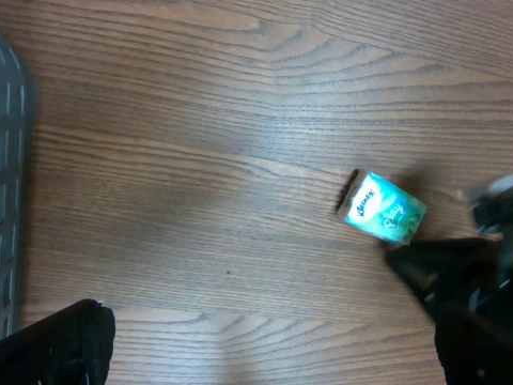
Question: Width across the small teal packet located at (378, 209), please.
Answer: Approximately 2 inches.

